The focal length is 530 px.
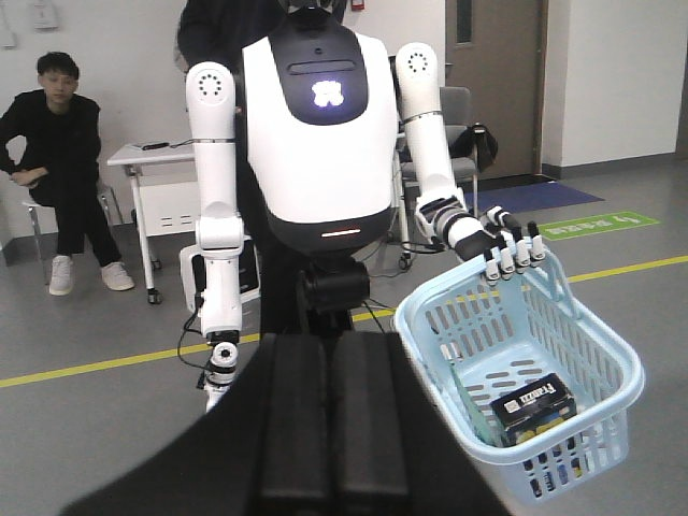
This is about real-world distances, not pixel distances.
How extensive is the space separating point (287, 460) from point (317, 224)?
954mm

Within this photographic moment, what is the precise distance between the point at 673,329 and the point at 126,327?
237.0 cm

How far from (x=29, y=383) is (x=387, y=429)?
8.009 ft

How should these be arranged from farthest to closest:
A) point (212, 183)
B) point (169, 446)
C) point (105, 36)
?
point (105, 36) → point (212, 183) → point (169, 446)

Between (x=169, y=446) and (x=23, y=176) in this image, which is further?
(x=23, y=176)

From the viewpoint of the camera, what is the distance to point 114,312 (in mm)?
2699

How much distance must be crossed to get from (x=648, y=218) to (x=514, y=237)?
10.645ft

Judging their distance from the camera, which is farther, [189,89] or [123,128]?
[123,128]

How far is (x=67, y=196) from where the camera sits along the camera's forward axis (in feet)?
9.39

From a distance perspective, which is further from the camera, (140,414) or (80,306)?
(80,306)

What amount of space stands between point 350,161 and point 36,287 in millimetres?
2814

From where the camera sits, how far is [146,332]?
243.8 centimetres

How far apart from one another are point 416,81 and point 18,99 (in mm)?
2667

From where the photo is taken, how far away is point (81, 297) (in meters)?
2.94

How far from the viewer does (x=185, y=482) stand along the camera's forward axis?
7.1 cm

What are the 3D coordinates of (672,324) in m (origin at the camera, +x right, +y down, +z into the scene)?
(1.392, 0.369, 2.182)

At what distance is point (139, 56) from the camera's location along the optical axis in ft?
11.21

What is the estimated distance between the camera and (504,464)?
619mm

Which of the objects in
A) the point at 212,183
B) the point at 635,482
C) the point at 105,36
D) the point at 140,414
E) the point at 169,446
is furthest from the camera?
the point at 105,36

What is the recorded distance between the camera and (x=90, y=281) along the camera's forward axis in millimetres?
3152

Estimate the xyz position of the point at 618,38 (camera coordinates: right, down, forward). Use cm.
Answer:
(224.9, -153.2, 418.6)

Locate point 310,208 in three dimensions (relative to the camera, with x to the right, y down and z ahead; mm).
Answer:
(-41, -50, 1026)

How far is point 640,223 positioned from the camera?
10.965 ft
